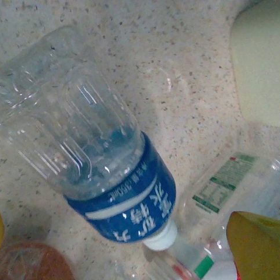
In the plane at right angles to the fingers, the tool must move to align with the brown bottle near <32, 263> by 51 millimetres to the left and 60 millimetres down.
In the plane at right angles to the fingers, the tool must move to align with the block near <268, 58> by 134 millimetres to the right and 47 millimetres up.
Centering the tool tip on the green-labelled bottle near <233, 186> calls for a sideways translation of 110 millimetres to the right.
